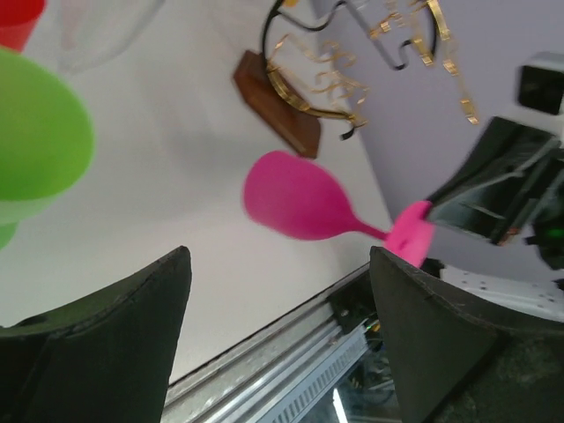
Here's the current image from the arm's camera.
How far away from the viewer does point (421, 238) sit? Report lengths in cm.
27.3
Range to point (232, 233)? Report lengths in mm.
464
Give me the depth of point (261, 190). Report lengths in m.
0.330
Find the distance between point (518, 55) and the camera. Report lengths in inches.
27.0
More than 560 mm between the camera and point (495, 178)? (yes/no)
no
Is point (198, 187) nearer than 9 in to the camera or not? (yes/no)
no
